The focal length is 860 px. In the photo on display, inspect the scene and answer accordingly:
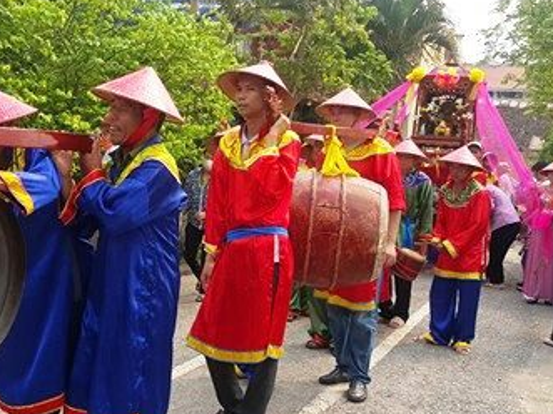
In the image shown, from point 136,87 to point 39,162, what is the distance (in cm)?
52

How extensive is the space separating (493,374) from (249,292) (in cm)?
340

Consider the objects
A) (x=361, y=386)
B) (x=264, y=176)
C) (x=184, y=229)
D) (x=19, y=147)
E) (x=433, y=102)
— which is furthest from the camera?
(x=433, y=102)

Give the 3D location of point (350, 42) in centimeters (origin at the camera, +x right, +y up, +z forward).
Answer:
(157, 355, 1872)

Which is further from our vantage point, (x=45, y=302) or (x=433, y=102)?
(x=433, y=102)

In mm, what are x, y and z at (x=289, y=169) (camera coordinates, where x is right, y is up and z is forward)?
(69, 199, 4569)

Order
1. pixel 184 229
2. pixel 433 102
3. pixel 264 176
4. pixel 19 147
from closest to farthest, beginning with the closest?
1. pixel 19 147
2. pixel 264 176
3. pixel 184 229
4. pixel 433 102

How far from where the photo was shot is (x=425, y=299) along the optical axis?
10.7m

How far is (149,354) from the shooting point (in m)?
3.71

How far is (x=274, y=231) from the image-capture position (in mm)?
4575

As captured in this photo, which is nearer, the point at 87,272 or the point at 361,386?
the point at 87,272

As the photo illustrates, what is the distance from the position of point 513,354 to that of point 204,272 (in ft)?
14.0

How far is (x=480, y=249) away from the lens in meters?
7.78

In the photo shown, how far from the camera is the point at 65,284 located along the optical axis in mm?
3701

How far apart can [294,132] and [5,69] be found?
419cm

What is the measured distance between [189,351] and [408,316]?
311cm

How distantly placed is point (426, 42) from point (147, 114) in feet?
71.5

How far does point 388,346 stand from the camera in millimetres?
7818

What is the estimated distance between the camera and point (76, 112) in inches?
341

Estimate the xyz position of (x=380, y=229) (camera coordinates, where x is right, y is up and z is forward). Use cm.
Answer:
(61, -13, 522)

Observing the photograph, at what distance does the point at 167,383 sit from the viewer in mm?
3801

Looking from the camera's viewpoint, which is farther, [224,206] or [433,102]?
[433,102]

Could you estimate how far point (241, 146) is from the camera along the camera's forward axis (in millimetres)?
4590
